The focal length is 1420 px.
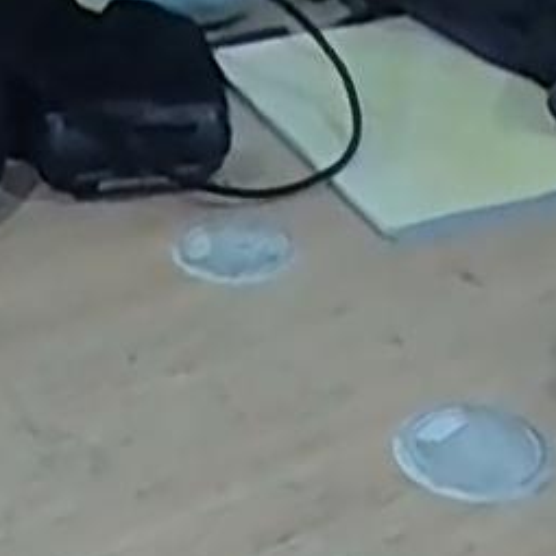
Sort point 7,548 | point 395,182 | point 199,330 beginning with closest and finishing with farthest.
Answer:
point 7,548
point 199,330
point 395,182

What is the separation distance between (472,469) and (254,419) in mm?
98

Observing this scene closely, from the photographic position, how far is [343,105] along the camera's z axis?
2.909 ft

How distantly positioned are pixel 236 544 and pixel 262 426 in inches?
3.10

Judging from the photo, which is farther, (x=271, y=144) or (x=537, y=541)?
(x=271, y=144)

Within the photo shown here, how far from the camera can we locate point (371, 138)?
86.6 centimetres

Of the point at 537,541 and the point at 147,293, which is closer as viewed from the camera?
the point at 537,541

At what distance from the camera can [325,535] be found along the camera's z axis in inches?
22.64

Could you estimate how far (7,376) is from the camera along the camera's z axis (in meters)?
0.657

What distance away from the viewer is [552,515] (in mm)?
594

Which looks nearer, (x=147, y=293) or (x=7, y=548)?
(x=7, y=548)

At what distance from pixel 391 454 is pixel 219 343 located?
4.39 inches

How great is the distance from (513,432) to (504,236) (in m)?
0.163

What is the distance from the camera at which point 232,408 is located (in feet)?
2.120

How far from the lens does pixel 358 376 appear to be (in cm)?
67.0

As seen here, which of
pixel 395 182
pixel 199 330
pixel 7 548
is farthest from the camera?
pixel 395 182

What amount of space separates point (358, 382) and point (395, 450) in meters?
0.050

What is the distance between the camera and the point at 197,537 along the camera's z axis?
1.871 ft

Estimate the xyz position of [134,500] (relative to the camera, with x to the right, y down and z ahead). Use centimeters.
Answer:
(-6.0, 9.3, 59.0)

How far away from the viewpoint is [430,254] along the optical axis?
0.760 meters

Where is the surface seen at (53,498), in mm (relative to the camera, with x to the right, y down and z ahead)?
(-94, 93, 589)

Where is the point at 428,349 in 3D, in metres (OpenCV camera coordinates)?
(0.072, 0.035, 0.691)

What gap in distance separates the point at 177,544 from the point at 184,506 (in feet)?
0.074
